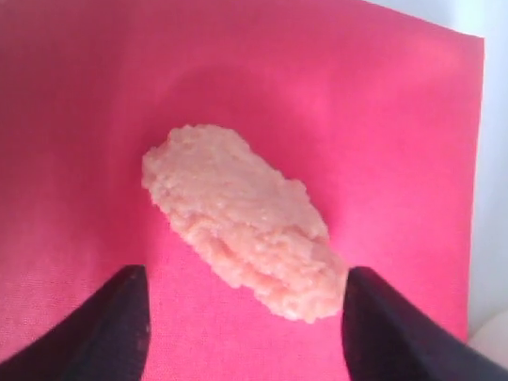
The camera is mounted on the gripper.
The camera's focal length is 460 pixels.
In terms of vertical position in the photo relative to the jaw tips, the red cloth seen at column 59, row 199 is further up.
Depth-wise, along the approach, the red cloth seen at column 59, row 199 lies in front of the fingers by 0.6 in.
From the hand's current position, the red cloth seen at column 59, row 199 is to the left.
